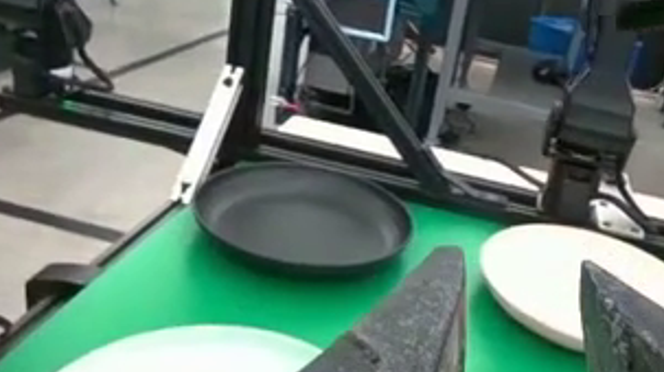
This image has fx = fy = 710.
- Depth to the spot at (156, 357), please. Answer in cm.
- about 43.3 centimetres
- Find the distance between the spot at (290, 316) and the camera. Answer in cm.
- about 51.4 centimetres
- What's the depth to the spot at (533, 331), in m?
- about 0.525 metres
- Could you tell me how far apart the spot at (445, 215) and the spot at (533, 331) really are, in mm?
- about 197 millimetres
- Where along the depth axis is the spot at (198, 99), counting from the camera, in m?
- about 3.037 metres
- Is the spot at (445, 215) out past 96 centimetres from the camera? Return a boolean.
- false
